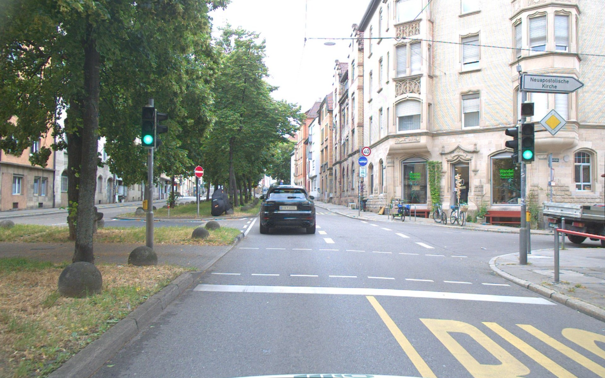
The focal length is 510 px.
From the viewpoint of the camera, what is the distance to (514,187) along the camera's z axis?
3179cm

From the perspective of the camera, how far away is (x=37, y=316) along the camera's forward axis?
5.03 meters

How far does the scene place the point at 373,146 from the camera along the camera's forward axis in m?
37.9

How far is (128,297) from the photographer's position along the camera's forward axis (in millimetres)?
5949

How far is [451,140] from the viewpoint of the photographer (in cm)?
3102

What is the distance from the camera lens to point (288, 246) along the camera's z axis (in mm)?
13528

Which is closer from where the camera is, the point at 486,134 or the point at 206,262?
the point at 206,262

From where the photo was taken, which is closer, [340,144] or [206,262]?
[206,262]

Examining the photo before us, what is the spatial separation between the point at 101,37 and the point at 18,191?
33.2 meters

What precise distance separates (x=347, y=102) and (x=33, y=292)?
4806cm

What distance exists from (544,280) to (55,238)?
1200 centimetres

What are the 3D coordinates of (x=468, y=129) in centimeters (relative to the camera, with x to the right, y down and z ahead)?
(956, -317, 3028)

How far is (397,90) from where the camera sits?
32433 mm

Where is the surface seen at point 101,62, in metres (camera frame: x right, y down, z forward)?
(-3.38, -1.93, 8.37)

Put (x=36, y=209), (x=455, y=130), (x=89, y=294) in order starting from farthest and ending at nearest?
(x=36, y=209), (x=455, y=130), (x=89, y=294)

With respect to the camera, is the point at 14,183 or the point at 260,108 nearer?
the point at 260,108

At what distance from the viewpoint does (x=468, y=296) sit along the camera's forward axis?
7819 millimetres

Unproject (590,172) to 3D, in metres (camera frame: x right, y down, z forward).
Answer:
(15.78, -0.73, 28.34)

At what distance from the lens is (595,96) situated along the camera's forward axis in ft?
92.3

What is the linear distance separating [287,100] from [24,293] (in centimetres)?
2558

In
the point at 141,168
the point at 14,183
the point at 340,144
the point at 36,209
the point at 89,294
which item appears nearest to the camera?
the point at 89,294

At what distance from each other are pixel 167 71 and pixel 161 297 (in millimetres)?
4516

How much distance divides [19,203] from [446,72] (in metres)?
29.9
